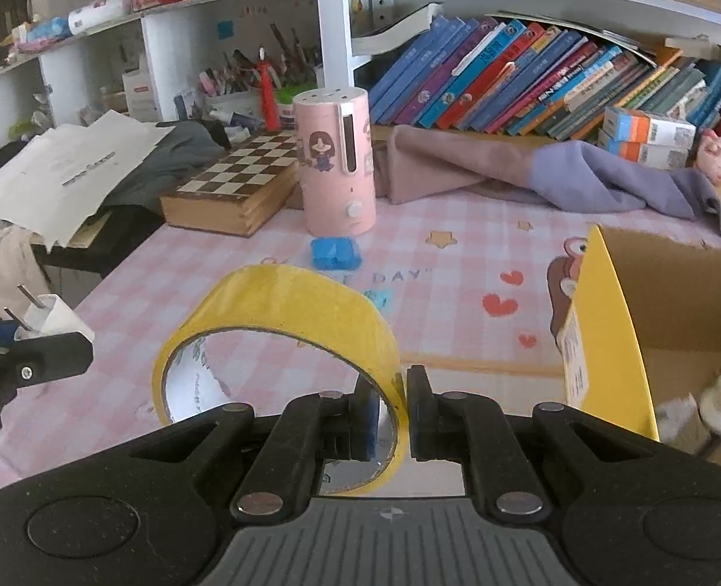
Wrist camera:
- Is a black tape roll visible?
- Nope.
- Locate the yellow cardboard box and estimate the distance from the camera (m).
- (610, 344), 0.228m
